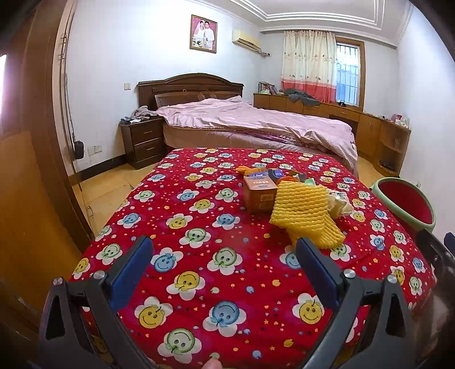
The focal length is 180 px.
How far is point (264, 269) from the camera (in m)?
0.185
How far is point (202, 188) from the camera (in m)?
0.344
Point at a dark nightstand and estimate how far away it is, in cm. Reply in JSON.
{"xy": [142, 138], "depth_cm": 168.0}
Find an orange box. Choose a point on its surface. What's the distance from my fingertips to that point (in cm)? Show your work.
Where the fingertips would meet: at (225, 233), depth ≈ 13.1 cm
Orange box: at (259, 188), depth ≈ 25.9 cm
Ahead = object depth - fingertip depth = 25.9 - 13.1 = 12.8 cm
Right of the fingertips ≈ 5.1 cm
Down from the fingertips ≈ -3.3 cm
Straight-line distance = √(ahead² + right² + down²) = √(12.8² + 5.1² + (-3.3)²) = 14.2 cm
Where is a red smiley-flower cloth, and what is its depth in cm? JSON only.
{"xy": [225, 290], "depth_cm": 16.2}
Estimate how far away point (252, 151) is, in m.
0.544
